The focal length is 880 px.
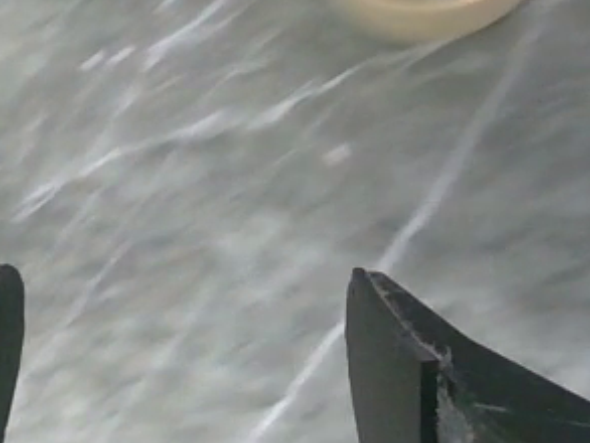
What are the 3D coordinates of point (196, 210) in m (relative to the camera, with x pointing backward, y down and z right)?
(-0.297, -0.004, -0.034)

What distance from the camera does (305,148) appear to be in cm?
29.7

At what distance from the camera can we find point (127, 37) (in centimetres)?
30.6

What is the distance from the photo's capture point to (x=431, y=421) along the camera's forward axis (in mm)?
92

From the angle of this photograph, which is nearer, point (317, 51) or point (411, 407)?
point (411, 407)

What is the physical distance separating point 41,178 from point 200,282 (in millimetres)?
68

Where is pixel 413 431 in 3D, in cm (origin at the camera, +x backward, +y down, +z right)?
(-10.0, 2.3, 1.3)

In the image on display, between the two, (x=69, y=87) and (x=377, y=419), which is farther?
(x=69, y=87)

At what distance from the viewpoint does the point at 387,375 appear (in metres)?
0.115

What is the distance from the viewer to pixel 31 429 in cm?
29.2

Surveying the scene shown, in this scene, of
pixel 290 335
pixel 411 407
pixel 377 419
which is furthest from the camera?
pixel 290 335

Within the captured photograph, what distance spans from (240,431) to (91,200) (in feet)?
0.306

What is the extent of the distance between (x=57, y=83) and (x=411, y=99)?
125 millimetres

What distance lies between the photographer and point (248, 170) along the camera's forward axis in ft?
0.976

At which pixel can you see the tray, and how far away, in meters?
(395, 21), 0.269 meters

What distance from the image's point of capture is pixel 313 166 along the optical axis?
0.970 ft

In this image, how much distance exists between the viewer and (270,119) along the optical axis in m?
0.299

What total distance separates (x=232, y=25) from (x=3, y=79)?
0.282 ft
